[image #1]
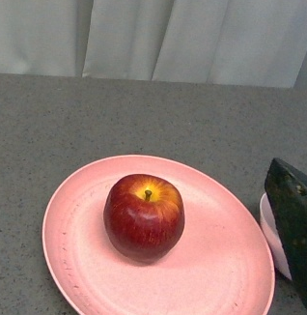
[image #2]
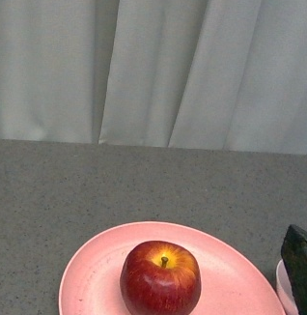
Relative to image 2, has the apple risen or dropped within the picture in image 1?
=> risen
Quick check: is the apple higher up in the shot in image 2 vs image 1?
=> no
